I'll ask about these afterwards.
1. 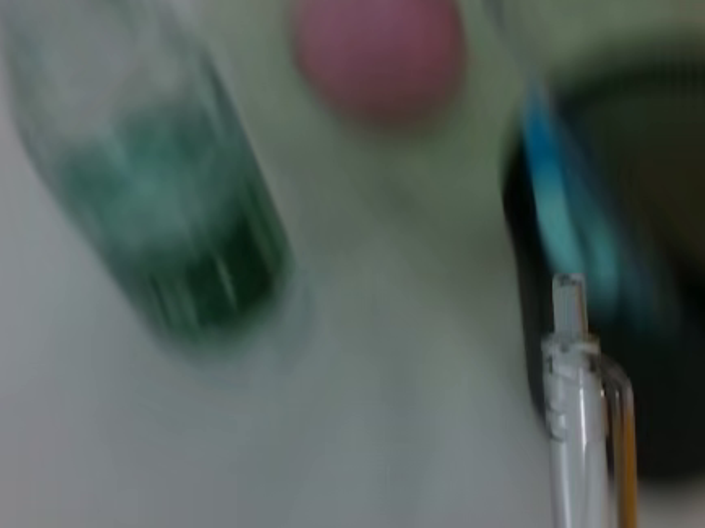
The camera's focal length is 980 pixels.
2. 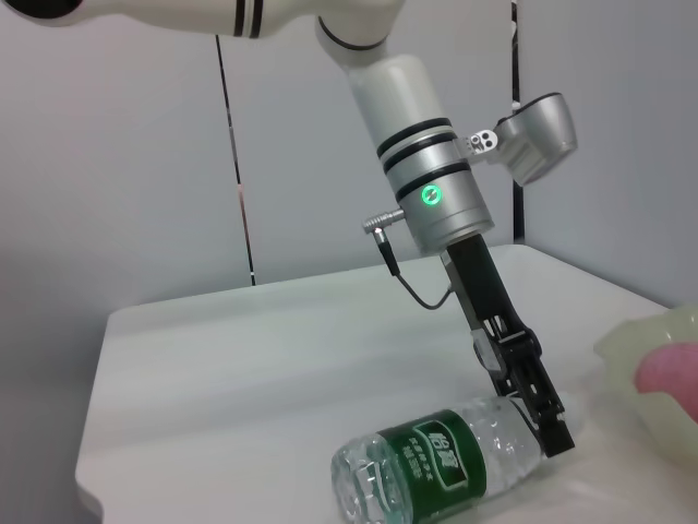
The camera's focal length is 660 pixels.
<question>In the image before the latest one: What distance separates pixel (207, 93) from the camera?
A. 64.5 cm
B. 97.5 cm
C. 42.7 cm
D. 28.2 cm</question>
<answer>D. 28.2 cm</answer>
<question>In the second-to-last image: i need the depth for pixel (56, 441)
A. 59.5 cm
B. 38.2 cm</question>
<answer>B. 38.2 cm</answer>
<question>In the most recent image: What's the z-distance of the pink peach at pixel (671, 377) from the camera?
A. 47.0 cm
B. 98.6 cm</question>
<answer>A. 47.0 cm</answer>
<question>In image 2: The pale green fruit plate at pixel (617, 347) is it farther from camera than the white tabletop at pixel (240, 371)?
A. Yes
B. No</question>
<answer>B. No</answer>
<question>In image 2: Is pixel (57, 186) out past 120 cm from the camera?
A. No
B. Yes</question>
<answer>A. No</answer>
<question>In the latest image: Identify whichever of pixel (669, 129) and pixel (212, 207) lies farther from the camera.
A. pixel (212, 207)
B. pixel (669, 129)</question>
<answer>A. pixel (212, 207)</answer>
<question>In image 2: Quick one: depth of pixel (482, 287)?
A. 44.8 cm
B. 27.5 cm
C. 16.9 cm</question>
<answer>A. 44.8 cm</answer>
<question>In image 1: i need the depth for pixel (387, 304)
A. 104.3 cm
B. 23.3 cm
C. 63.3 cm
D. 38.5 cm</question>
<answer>D. 38.5 cm</answer>
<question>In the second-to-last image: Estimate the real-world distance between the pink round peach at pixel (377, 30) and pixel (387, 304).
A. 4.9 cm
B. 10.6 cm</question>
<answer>B. 10.6 cm</answer>
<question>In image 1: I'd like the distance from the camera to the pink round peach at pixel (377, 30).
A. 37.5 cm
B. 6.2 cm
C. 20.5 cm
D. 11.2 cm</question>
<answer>A. 37.5 cm</answer>
